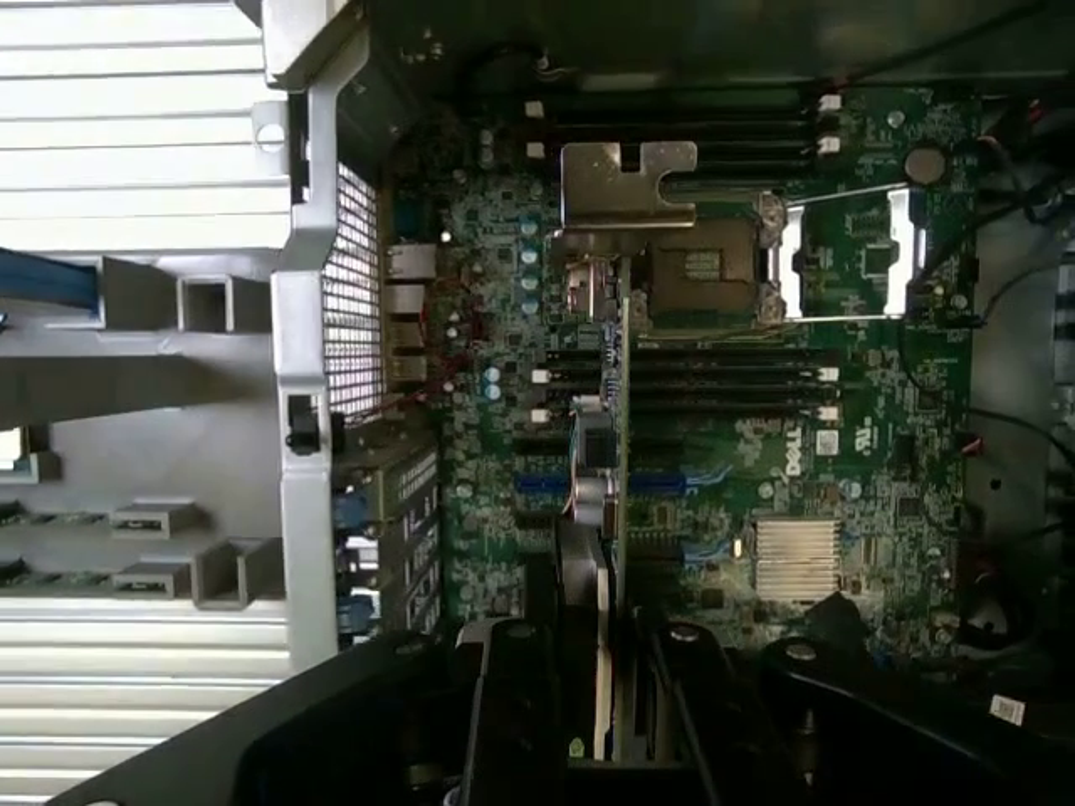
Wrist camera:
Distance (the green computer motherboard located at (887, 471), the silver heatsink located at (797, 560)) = 6.8 centimeters
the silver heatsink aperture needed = 4.4 centimeters
